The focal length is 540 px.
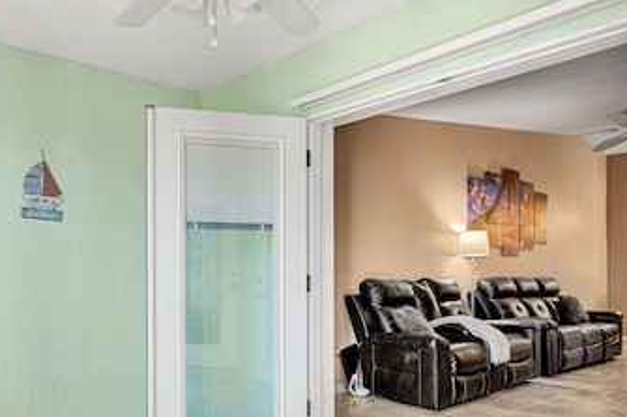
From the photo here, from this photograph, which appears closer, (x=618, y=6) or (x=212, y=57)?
(x=618, y=6)

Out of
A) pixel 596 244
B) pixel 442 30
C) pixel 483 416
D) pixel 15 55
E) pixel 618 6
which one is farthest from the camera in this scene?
pixel 596 244

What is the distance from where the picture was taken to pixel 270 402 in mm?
3116

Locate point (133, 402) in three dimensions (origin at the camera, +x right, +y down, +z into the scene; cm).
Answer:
(-121, 131, 341)

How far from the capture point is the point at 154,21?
2905mm

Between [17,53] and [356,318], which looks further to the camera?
[356,318]

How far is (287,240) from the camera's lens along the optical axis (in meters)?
3.16

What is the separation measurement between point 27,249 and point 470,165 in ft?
16.1

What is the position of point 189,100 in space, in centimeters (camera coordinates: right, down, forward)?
(-93, -79, 403)

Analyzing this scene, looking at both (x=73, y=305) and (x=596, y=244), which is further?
(x=596, y=244)

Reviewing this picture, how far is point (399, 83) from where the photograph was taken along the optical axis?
9.27 ft

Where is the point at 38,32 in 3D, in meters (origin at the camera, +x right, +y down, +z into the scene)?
(-1.51, -0.95, 2.95)

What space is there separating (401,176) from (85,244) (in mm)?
3407

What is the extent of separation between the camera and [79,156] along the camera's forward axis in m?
3.31

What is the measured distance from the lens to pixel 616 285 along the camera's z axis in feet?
26.0

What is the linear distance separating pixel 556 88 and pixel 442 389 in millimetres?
2831

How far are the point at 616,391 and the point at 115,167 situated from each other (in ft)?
15.2

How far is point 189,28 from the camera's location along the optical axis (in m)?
3.01

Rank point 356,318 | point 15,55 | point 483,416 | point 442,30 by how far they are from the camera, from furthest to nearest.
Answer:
1. point 356,318
2. point 483,416
3. point 15,55
4. point 442,30

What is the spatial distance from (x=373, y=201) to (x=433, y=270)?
3.69 feet

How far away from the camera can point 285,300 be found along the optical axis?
3.14 m

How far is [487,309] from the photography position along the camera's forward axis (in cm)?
589

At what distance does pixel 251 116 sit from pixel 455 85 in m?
1.14
